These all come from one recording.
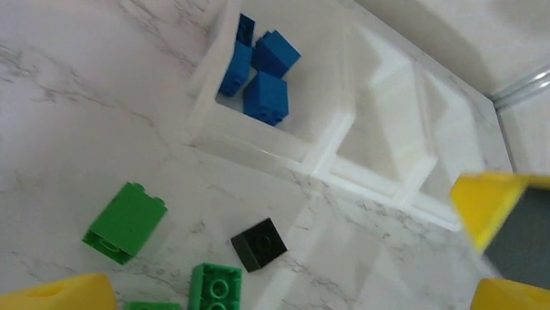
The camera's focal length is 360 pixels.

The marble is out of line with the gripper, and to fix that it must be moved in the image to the right.
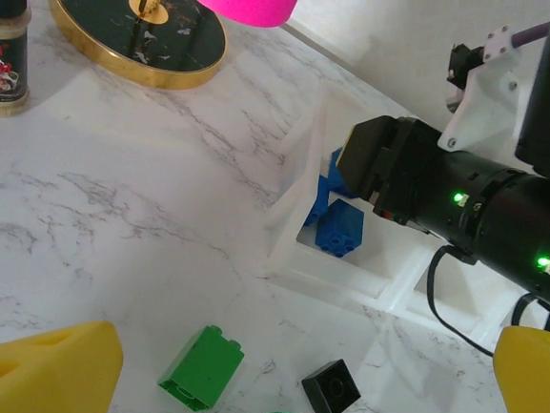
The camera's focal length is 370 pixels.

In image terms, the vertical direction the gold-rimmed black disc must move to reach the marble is down.
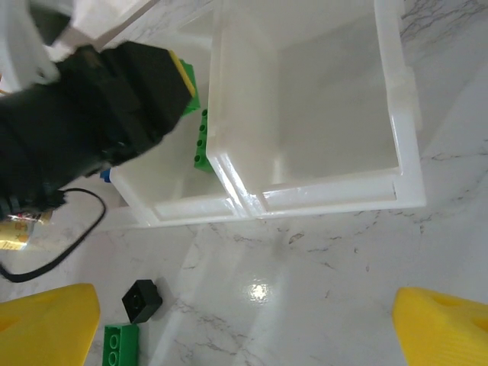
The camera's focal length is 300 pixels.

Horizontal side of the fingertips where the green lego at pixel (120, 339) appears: left
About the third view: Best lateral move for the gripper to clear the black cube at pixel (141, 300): right.
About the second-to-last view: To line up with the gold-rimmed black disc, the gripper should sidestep left.
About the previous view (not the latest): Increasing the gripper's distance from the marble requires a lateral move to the right.
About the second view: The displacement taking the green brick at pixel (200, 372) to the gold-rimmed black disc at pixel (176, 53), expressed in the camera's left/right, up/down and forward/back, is 6 cm to the left, 25 cm up and 12 cm forward.
